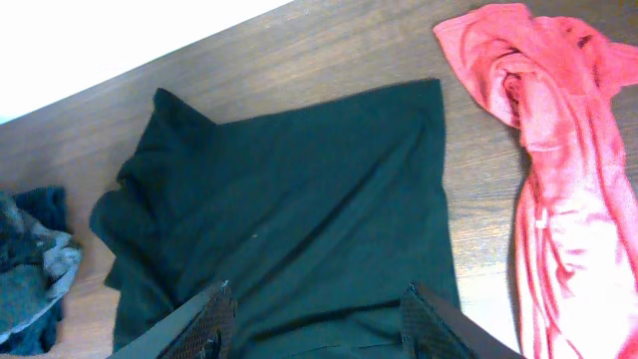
From the camera's point of view, is pixel x=343, y=14 more than 30 inches away? Answer yes or no.

no

distance camera pixel x=185, y=331
[inches] Leave out the unit.

2.5

Which would the camera see as farther away: pixel x=274, y=210 or pixel x=471, y=224?

pixel x=274, y=210

Report the depth value at pixel x=161, y=263. [inches] Leave out the unit.

21.0

I want to know how far pixel x=496, y=19 is from the camera. [inches] Leave out the unit.

16.3

From this vantage point, how far off is pixel x=369, y=155, in inches? Leave out the unit.

18.4

